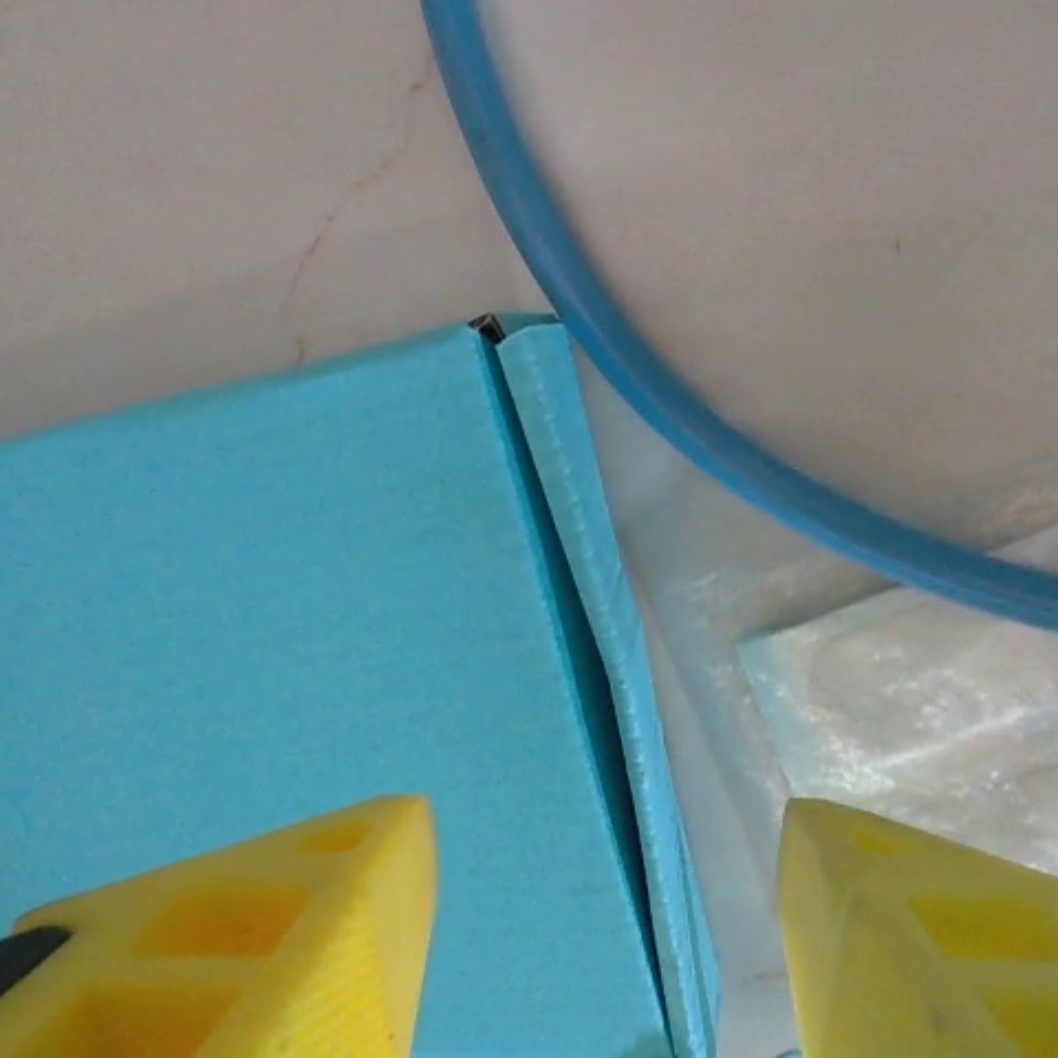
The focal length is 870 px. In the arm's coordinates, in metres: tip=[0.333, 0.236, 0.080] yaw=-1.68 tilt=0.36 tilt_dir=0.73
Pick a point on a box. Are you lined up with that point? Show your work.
Box: pixel (206, 640)
Going straight down, the gripper lands at: (703, 640)
Offset right in the picture ≈ -0.083 m
Offset up in the picture ≈ 0.001 m
Picture right, in the arm's axes = (cos(yaw), sin(yaw)) = (cos(-1.68), sin(-1.68)) = (-0.109, -0.994)
Picture up, in the arm's axes = (-sin(yaw), cos(yaw)) = (0.994, -0.109)
Move = offset right × picture right + offset up × picture up = -0.083 × (-0.109, -0.994) + 0.001 × (0.994, -0.109) = (0.010, 0.082) m
Target = tip + move = (0.333, 0.236) + (0.010, 0.082) = (0.343, 0.318) m
Length of the move = √(0.010² + 0.082²) = 0.083 m
Lined up (within 0.02 m)? 0.083 ≥ 0.02, so no
